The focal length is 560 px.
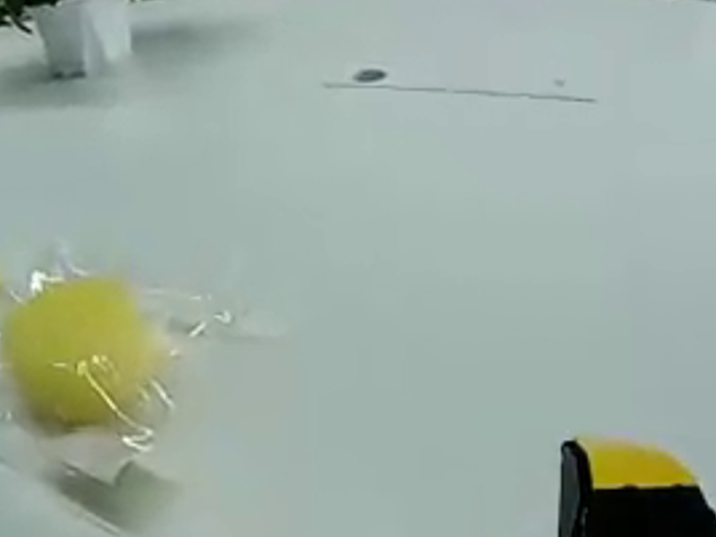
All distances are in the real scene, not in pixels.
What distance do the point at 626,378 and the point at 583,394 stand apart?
0.087 ft

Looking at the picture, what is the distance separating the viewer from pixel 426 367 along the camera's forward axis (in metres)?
0.279

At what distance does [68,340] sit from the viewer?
243mm

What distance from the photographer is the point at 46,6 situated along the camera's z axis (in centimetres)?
63.8

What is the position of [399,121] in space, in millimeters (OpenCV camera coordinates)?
(40, -132, 501)

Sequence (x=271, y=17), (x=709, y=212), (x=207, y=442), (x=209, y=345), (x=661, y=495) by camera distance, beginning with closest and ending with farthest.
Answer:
(x=661, y=495) → (x=207, y=442) → (x=209, y=345) → (x=709, y=212) → (x=271, y=17)

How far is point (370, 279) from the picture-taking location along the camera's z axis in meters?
0.334

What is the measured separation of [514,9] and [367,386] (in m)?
0.739

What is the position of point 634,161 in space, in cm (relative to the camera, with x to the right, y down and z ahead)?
(23.1, -7.8, 41.7)

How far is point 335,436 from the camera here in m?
0.249

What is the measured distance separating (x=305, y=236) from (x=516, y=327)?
15.4 cm

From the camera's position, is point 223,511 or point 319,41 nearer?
point 223,511

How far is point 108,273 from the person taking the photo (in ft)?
1.154

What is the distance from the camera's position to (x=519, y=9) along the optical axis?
80.4 cm

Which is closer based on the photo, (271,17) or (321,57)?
(321,57)

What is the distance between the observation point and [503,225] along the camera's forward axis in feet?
1.199

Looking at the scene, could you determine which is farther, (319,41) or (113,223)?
(319,41)

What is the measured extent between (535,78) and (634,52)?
19.5 centimetres

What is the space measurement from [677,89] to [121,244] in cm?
57.9

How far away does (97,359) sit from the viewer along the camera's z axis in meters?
0.238

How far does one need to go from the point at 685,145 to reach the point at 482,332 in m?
0.300

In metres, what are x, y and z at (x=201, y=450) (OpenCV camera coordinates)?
(-0.068, 0.085, 0.243)

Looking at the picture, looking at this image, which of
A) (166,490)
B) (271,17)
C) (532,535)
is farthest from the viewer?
(271,17)
